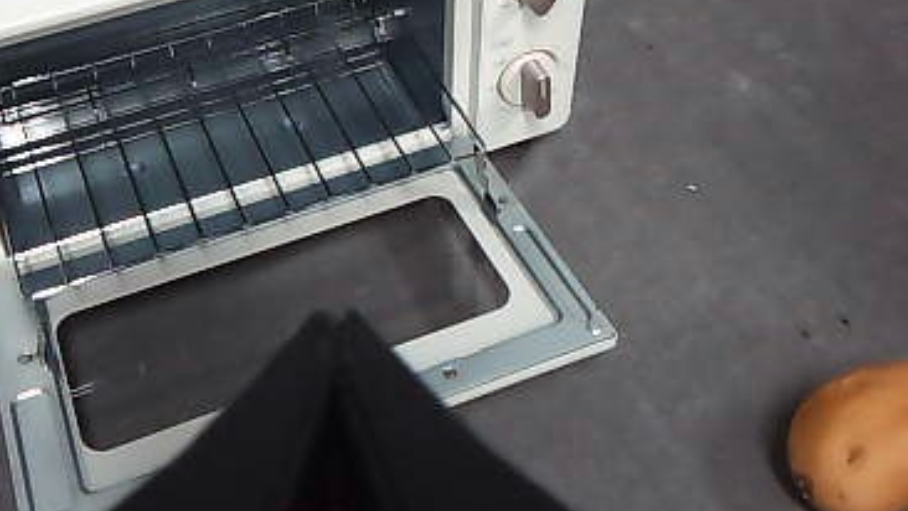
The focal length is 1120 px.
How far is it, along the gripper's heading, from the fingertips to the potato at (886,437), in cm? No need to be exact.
30
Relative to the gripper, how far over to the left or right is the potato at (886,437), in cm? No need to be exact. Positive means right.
24
